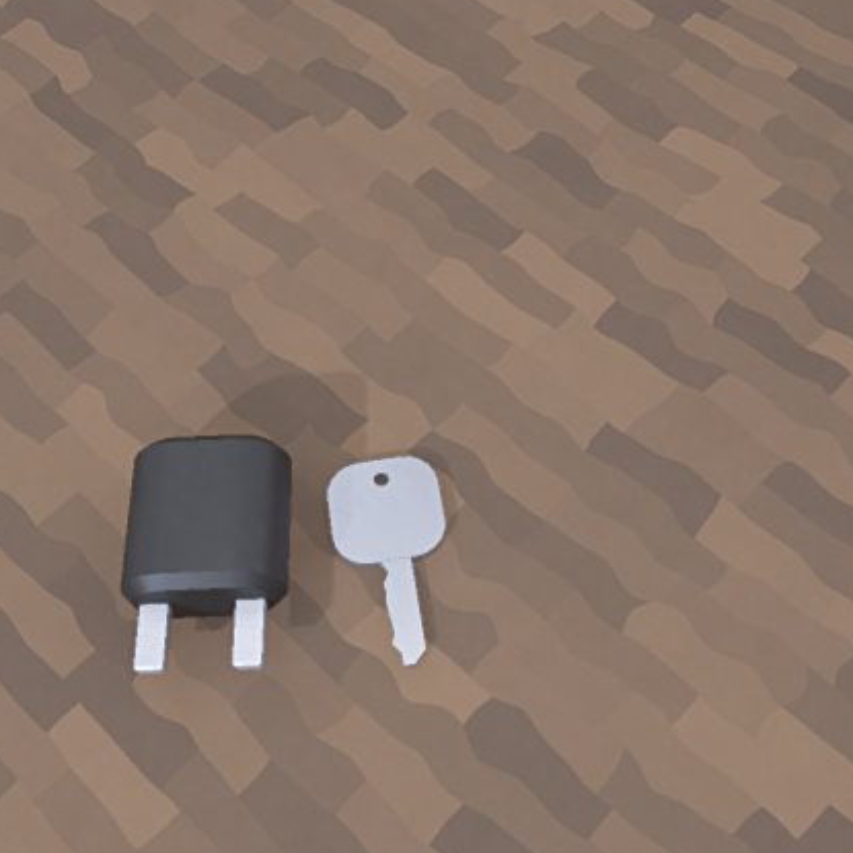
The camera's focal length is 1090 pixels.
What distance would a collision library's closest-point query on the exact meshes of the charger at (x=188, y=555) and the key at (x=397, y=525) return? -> 1 cm
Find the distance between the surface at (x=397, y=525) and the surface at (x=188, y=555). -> 5 cm
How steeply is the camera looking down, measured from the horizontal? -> 60°
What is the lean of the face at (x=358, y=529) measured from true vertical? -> 90°
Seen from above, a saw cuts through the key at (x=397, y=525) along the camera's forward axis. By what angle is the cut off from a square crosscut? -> 81°
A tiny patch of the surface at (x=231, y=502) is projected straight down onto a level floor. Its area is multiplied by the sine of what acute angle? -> 86°
